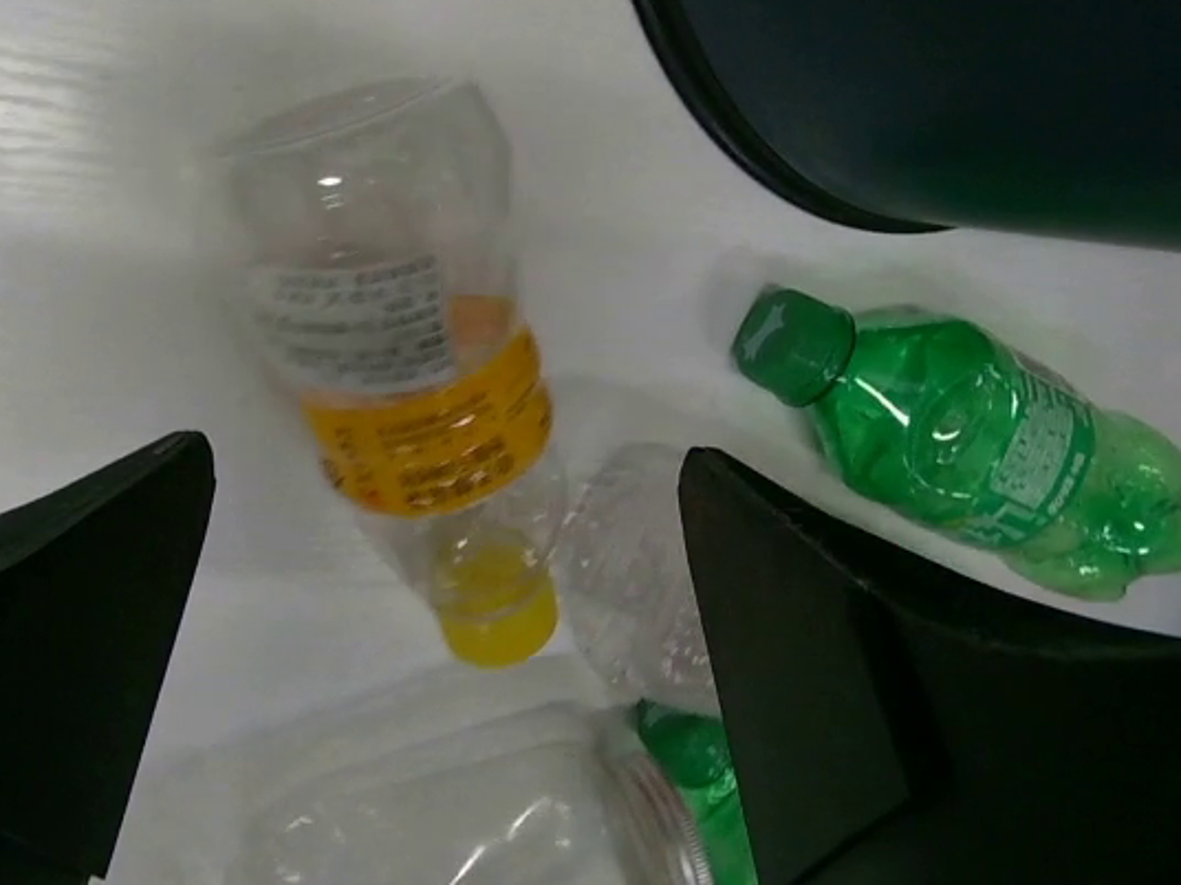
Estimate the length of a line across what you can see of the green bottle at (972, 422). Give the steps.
Actual span ≈ 5.9 cm
Edge pixels: (919, 526), (1012, 348)
Apparent span = √((1012 − 919)² + (526 − 348)²) = 201 px
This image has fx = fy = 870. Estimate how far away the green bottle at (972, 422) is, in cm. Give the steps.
Depth = focal length × actual span ÷ apparent span = 870 × 5.9 ÷ 201 = 25.5 cm
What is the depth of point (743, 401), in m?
0.27
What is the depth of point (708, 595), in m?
0.13
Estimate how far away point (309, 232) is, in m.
0.21
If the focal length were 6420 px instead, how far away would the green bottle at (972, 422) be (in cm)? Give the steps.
Depth = focal length × actual span ÷ apparent span = 6420 × 5.9 ÷ 201 = 188.4 cm
